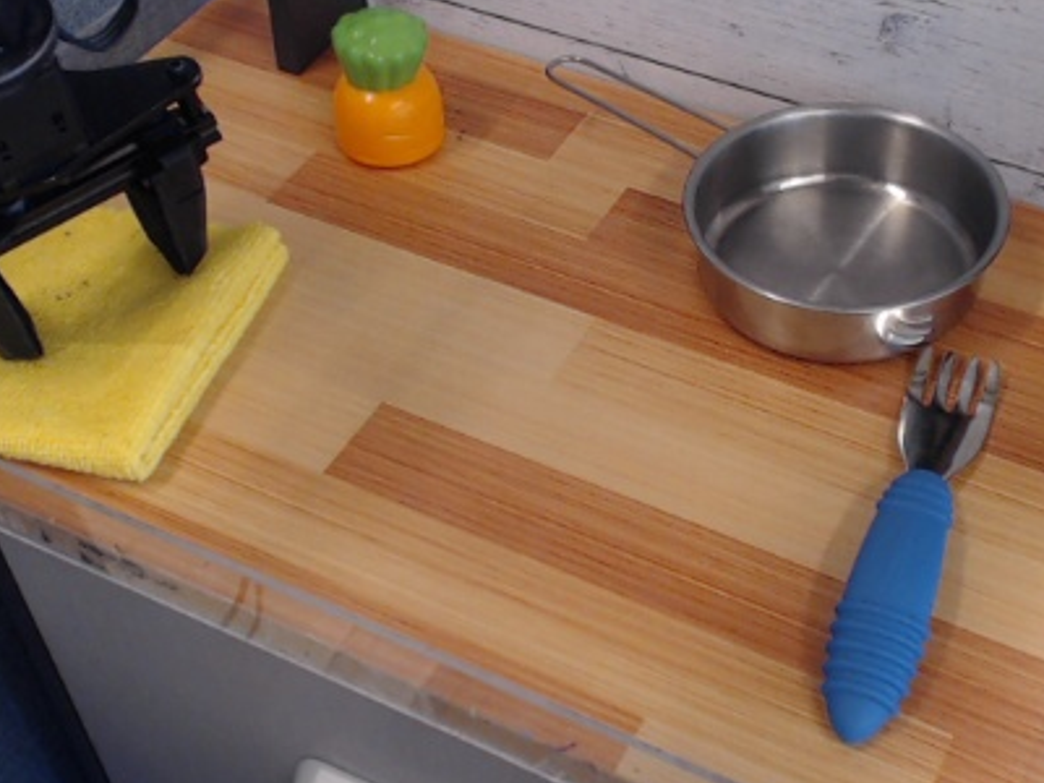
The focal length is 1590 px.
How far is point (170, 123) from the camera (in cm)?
45.6
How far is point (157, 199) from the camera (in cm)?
46.8
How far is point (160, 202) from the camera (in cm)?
46.7
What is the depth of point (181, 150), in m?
0.455
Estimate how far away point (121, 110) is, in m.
0.442
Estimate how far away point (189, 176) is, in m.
0.463
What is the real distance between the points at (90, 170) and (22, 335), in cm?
5.4
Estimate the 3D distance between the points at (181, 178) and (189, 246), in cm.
3.1
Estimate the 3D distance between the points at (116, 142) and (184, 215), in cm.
2.9
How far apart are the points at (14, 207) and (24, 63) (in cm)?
6.7
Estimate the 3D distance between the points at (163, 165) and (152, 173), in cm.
0.4
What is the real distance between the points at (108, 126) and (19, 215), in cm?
3.6
